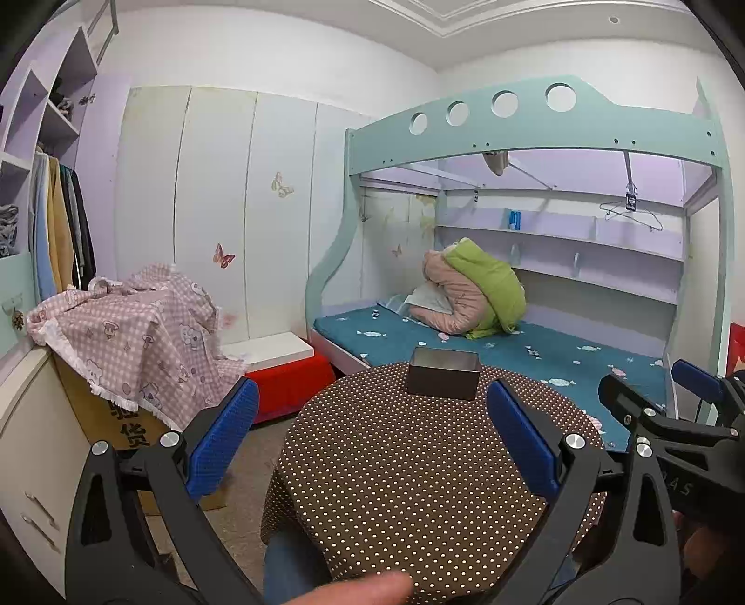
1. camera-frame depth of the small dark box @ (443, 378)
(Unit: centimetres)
The camera is 53.7 centimetres from the small dark box @ (443, 378).
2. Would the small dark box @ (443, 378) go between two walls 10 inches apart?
yes
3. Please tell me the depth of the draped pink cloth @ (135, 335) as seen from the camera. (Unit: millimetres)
565 millimetres, roughly.
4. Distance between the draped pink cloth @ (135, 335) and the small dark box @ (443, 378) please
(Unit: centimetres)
About 77.9 centimetres apart.
